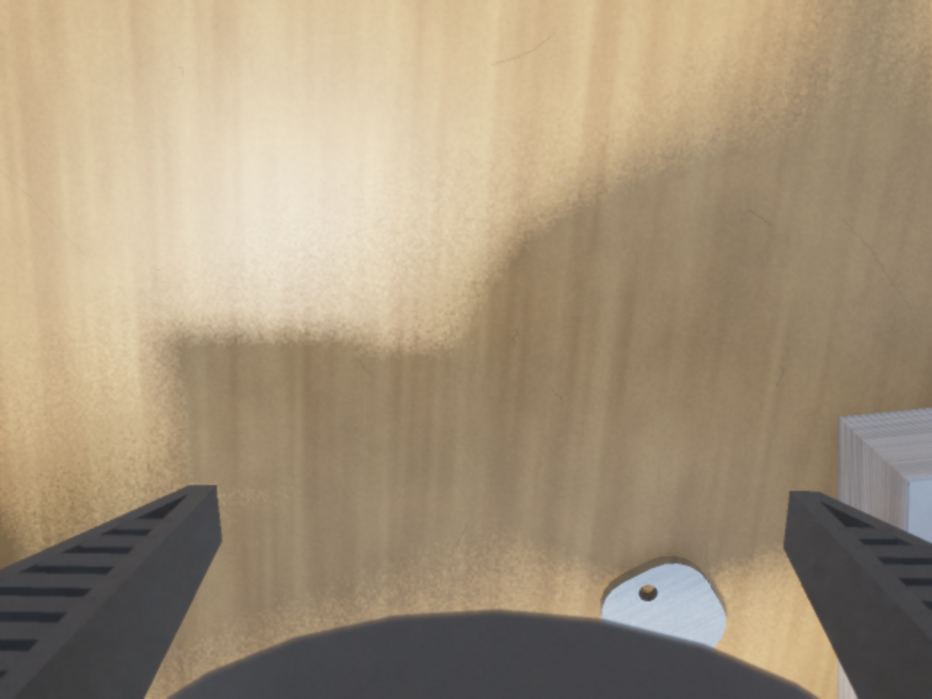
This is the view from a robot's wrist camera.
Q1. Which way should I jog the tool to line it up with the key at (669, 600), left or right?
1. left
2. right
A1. 2

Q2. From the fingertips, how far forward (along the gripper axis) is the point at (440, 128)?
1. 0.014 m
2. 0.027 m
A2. 2

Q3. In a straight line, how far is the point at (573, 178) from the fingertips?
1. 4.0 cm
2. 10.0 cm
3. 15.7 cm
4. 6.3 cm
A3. 4

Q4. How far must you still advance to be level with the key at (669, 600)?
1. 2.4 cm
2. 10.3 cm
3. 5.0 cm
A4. 1

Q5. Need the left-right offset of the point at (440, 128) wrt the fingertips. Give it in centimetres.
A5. Left: 1.1 cm

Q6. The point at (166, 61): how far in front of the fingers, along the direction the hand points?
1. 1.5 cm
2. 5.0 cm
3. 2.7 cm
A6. 3

